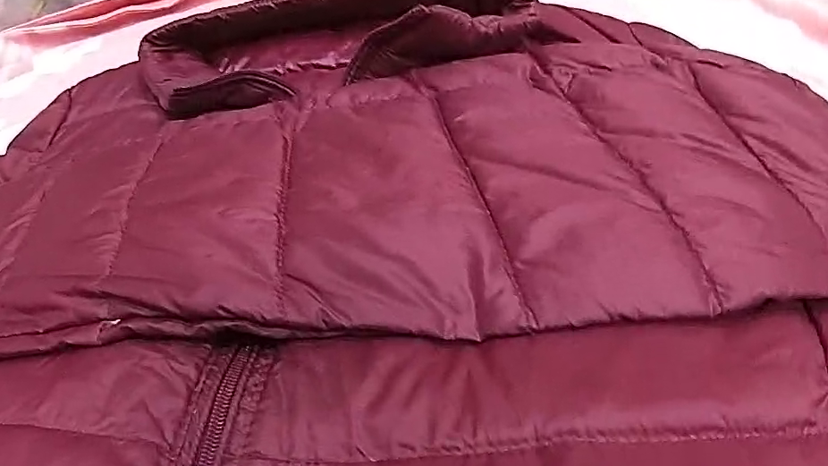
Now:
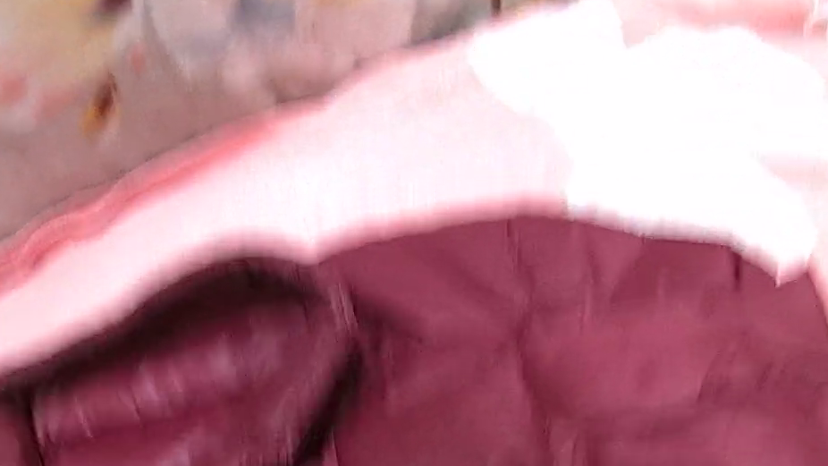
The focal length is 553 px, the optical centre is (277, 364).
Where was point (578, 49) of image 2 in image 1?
out of view
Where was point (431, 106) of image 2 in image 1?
out of view
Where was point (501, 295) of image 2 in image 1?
[631, 40]
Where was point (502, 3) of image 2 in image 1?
out of view
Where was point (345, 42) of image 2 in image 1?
out of view
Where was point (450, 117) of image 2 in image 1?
out of view
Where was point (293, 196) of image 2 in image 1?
out of view
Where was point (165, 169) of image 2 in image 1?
out of view
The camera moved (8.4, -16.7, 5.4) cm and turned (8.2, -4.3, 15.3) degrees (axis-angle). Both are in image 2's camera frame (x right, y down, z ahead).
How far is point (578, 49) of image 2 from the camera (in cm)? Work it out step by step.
In image 1: out of view, so can't triangulate
Estimated depth ≈ 26.5 cm
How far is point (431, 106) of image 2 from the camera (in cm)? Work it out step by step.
In image 1: out of view, so can't triangulate
Estimated depth ≈ 30.9 cm
